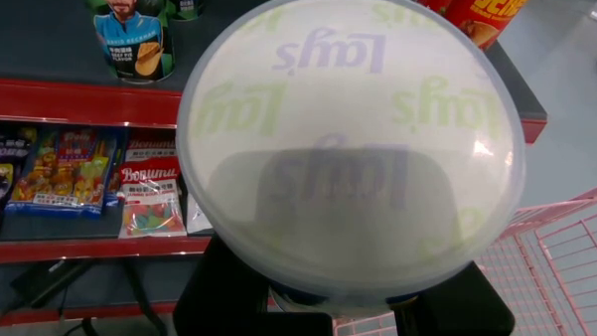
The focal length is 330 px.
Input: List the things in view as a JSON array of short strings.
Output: ["round lid", "canister under the lid", "black gripper fingers", "shelves with red edges", "candy bags", "canister with a person pictured on it", "red packaging", "pink wire basket", "grey floor"]
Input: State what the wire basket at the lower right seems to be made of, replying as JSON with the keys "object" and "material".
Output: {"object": "wire basket", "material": "coated metal wire"}
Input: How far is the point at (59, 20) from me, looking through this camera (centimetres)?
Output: 35.9 cm.
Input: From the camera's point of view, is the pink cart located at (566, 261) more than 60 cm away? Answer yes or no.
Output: Yes.
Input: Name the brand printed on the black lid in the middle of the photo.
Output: The lid is white; it says Lay's.
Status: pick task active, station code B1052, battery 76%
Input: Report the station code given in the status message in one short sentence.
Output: The station code is B1052.
